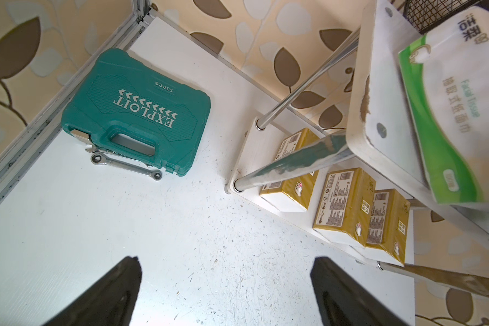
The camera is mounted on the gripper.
You point straight at the green tool case at (127, 100) after moving 0.200 metres to the left and 0.027 metres up.
The z-distance from the camera to the wrench at (99, 159) is 0.369 metres.
Along the gripper's pointing direction, the green tool case at (127, 100) lies ahead of the fingertips by 0.317 metres.
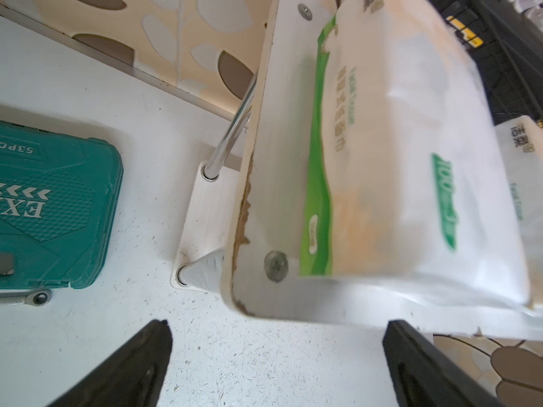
The z-distance from the camera to the green tool case at (36, 181) is 0.283 metres.
